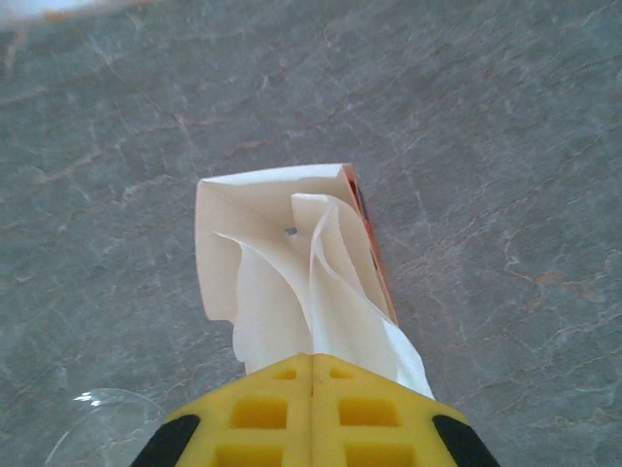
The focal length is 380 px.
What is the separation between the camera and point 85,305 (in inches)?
10.09

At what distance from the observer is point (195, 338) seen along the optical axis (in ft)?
0.81

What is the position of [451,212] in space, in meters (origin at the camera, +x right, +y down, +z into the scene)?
(0.091, -0.012, 0.252)

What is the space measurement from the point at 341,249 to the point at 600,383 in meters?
0.21

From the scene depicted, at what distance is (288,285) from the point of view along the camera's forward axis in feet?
0.43

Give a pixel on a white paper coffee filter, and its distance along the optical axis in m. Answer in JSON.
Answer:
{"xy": [292, 282], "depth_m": 0.127}

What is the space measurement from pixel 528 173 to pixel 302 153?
6.03 inches

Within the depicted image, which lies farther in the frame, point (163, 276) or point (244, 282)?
point (163, 276)

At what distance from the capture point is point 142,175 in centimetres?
27.1

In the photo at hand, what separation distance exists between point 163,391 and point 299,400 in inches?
8.34

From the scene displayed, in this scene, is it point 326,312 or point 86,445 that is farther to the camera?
point 86,445

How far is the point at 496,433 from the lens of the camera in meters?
0.23

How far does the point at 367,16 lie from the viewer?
28.2 cm

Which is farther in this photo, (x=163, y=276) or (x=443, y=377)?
(x=163, y=276)

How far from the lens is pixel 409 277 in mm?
246

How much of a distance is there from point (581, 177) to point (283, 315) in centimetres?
23.1

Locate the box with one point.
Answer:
(374, 263)

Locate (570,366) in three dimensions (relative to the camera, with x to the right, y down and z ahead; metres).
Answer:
(0.157, 0.083, 0.231)

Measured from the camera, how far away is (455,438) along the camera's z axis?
57 millimetres
